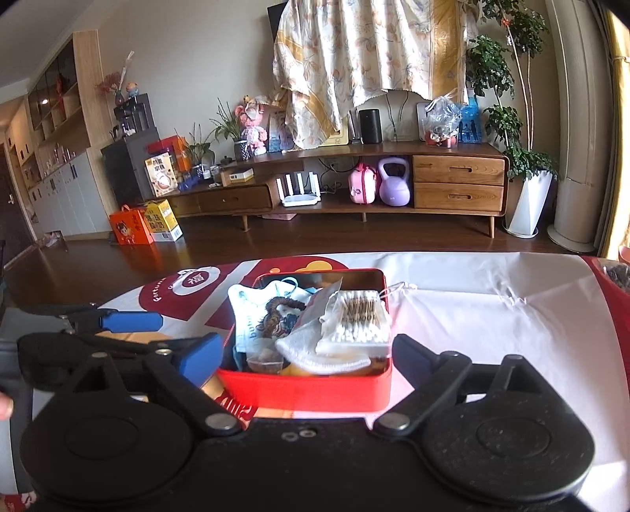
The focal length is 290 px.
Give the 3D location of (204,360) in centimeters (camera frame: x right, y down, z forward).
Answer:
(-4.2, 3.8, 11.0)

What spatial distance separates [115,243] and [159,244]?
70.9 cm

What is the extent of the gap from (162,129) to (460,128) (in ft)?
7.433

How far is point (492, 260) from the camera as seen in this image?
451 millimetres

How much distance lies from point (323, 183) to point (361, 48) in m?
0.929

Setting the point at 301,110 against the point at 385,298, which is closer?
the point at 385,298

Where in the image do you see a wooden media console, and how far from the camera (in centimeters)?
[394, 185], 147.1 centimeters

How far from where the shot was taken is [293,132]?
1.666 meters

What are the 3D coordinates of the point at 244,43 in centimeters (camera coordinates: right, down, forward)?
(-43.2, -151.1, 151.3)

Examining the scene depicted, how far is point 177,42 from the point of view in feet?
5.217

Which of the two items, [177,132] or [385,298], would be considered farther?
[177,132]

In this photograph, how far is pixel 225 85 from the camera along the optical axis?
1.729 metres

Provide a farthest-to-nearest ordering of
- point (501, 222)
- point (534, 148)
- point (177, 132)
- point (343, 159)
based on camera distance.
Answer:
point (177, 132)
point (343, 159)
point (501, 222)
point (534, 148)

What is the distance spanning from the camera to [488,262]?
17.69 inches

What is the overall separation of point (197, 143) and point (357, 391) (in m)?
2.283

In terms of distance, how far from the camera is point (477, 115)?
1.316 metres

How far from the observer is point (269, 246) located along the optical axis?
1.739m

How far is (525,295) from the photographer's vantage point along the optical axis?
1.169 feet
